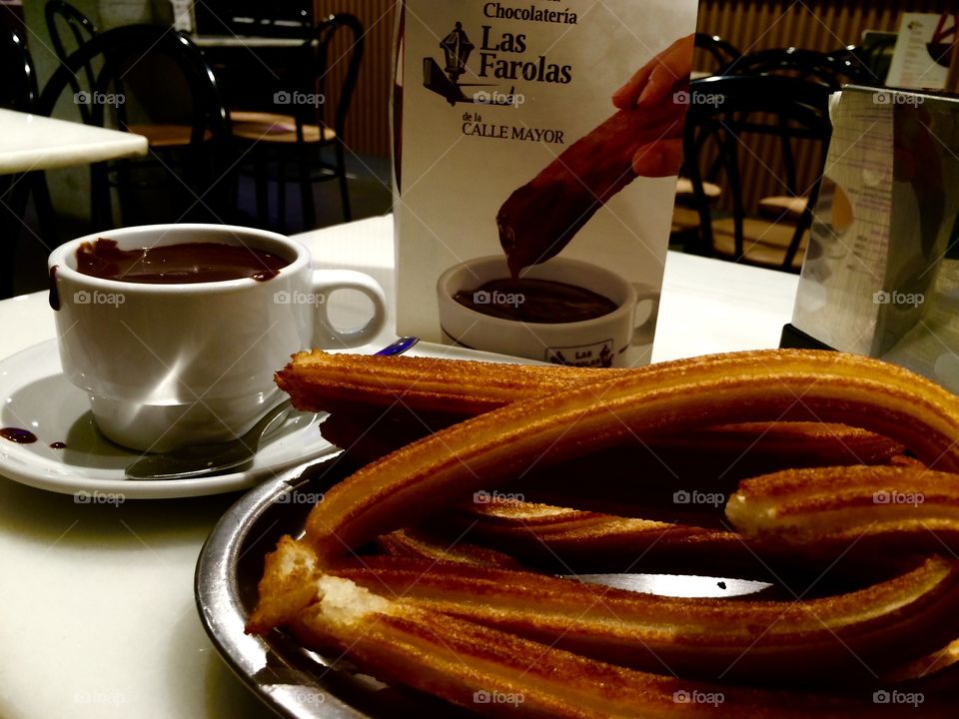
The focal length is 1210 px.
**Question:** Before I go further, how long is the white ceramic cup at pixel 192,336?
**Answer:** 12 cm

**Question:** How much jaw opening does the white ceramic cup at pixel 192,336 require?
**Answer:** 8 cm

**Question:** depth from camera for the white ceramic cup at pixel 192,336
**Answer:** 43 cm

